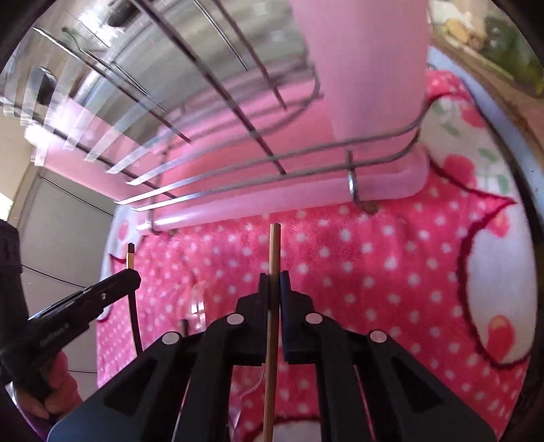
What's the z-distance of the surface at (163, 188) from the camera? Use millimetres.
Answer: 145 millimetres
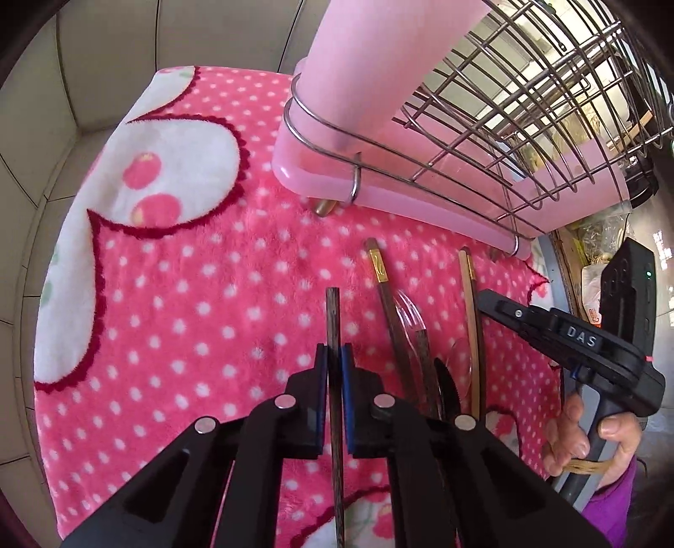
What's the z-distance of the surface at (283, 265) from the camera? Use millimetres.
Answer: 150 millimetres
